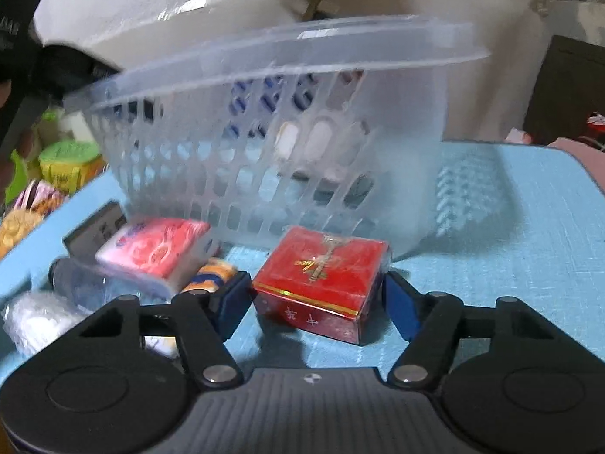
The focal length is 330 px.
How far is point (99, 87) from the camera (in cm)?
15.8
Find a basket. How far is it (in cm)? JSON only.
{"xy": [315, 125], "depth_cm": 14.8}
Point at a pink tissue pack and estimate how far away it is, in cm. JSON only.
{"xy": [167, 249], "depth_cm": 17.9}
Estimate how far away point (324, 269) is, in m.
0.135
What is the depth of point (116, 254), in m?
0.177
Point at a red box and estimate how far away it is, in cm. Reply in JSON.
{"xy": [317, 282], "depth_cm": 13.0}
